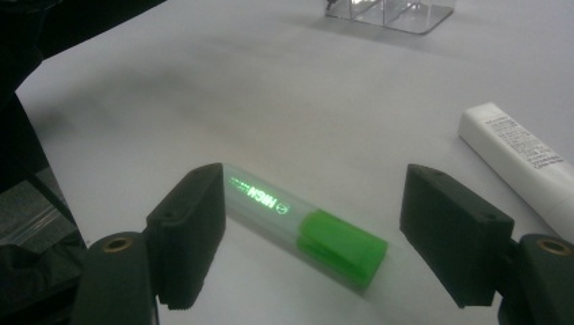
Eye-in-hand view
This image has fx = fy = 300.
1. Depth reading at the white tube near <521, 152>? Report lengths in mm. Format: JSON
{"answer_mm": 144}
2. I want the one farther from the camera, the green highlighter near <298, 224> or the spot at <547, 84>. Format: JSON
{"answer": "spot at <547, 84>"}
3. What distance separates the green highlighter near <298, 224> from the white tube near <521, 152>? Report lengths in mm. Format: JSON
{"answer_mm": 116}
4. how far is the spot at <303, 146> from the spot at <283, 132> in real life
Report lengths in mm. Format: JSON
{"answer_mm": 24}
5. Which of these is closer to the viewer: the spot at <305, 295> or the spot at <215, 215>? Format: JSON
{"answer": "spot at <215, 215>"}
